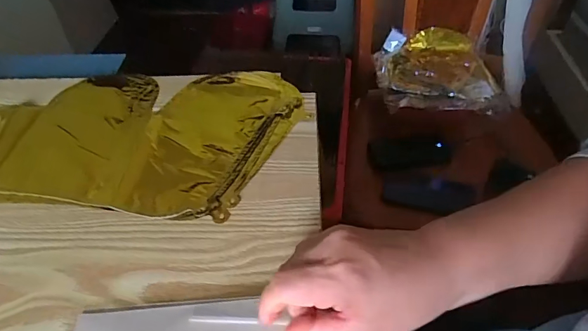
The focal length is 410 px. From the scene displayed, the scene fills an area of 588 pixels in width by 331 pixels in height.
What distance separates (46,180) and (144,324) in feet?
0.653

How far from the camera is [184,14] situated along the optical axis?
2226 mm

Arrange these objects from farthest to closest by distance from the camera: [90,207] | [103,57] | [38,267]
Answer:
[103,57] → [90,207] → [38,267]

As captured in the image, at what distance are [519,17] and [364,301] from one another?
893mm

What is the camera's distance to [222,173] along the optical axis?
15.96 inches

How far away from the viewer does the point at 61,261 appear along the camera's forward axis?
349mm

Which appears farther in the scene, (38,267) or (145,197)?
(145,197)

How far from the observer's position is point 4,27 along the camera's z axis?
52.07 inches

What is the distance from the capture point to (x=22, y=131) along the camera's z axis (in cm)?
46.0

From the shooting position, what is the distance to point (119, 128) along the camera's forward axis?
46.0 cm

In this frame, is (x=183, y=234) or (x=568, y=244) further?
(x=183, y=234)

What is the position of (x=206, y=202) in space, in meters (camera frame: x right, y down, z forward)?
(-0.083, 0.034, 0.385)

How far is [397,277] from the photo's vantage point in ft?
0.833

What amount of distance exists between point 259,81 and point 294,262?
291 mm

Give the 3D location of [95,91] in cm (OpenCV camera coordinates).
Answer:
(-25.4, -9.5, 50.7)

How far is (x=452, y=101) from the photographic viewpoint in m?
0.847

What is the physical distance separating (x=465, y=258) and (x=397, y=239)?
0.048 metres

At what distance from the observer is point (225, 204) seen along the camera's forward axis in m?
0.384

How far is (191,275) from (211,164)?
116mm

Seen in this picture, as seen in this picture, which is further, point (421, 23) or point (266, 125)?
point (421, 23)

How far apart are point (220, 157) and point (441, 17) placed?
2.839 ft

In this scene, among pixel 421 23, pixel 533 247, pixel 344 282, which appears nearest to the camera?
pixel 344 282

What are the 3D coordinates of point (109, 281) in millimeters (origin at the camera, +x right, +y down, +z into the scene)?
(-152, 95, 336)
